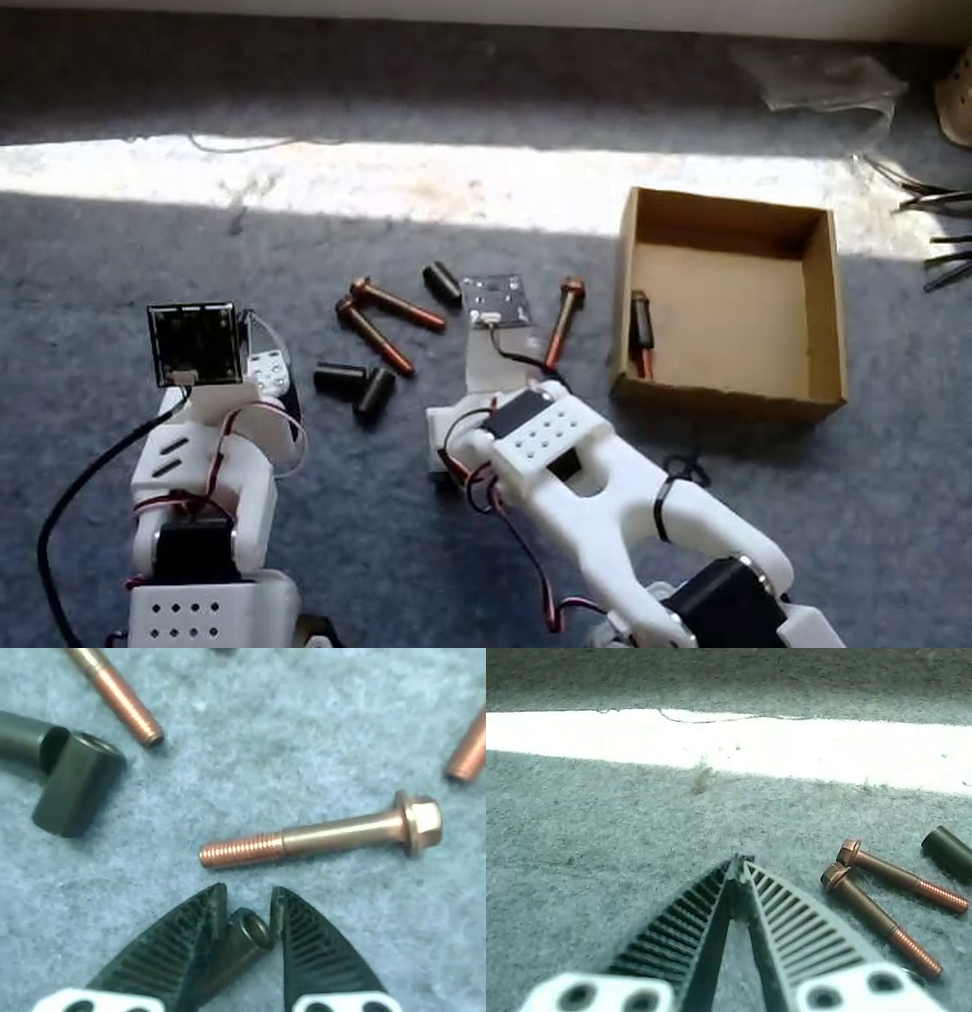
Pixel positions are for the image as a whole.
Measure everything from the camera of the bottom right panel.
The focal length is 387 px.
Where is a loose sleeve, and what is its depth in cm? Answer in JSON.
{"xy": [955, 853], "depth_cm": 22.5}
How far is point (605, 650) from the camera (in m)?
0.402
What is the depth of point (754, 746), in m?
0.306
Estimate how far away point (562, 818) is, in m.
0.261
